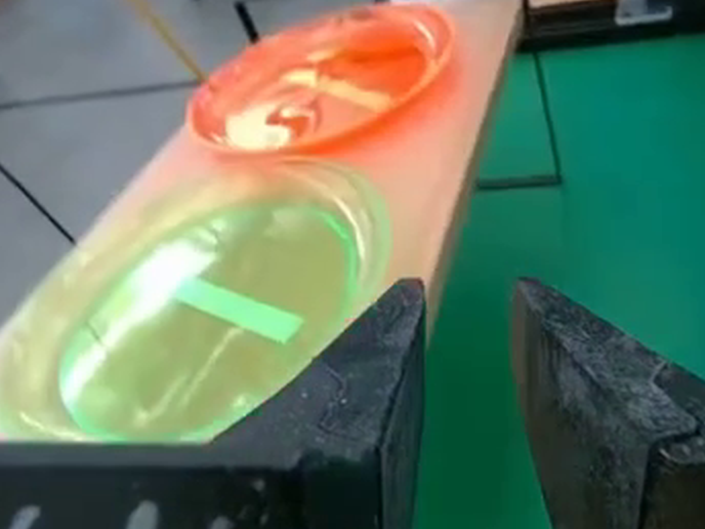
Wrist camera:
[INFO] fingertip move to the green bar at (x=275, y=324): Left: 6.3 cm, then down: 7.3 cm, then forward: 12.1 cm.
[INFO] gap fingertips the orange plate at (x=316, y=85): 28.8 cm.
